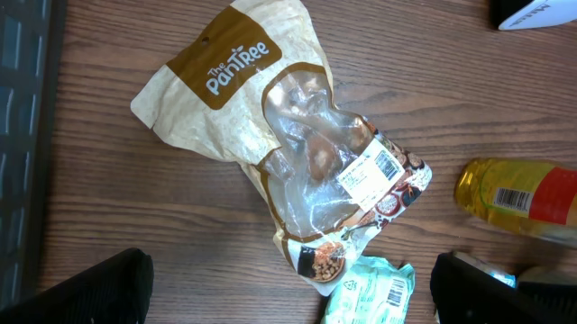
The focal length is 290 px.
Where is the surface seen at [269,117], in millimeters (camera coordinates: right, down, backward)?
(-15, -33, -217)

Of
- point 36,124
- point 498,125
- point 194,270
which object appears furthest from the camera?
point 498,125

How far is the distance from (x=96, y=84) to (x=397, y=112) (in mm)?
258

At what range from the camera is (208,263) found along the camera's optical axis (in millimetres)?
254

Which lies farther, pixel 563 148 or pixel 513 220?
pixel 563 148

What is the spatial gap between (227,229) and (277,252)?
49 mm

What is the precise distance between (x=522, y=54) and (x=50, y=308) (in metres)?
0.39

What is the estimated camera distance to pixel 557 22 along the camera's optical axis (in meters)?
0.28

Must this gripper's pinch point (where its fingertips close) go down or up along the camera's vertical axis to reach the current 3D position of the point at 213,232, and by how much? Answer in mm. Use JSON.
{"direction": "down", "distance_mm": 27}

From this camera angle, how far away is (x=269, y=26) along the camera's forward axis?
0.708 ft

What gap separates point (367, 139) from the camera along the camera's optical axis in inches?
9.32

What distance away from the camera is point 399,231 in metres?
0.28

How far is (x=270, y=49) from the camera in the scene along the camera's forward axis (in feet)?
0.69

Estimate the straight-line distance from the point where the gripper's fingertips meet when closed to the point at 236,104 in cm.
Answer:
13.2

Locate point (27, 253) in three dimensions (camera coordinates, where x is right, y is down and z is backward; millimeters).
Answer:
(-179, 62, -198)

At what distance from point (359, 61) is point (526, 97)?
184mm

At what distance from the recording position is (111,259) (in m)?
0.08

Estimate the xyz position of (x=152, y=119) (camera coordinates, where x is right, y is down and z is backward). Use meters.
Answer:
(-0.102, -0.032, -0.218)

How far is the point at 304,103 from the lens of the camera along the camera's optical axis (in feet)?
0.76

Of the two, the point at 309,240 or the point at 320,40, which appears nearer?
the point at 309,240

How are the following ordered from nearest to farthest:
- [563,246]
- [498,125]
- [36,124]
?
[36,124], [498,125], [563,246]

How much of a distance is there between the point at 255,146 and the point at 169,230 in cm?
11.3

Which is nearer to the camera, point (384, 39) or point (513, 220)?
point (513, 220)

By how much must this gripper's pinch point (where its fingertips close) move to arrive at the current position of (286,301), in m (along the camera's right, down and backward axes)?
(-0.002, 0.095, -0.174)

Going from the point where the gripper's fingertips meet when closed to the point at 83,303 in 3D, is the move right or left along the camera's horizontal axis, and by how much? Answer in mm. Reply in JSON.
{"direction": "left", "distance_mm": 47}

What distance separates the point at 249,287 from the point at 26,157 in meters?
0.19

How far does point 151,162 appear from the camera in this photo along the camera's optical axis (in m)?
0.24
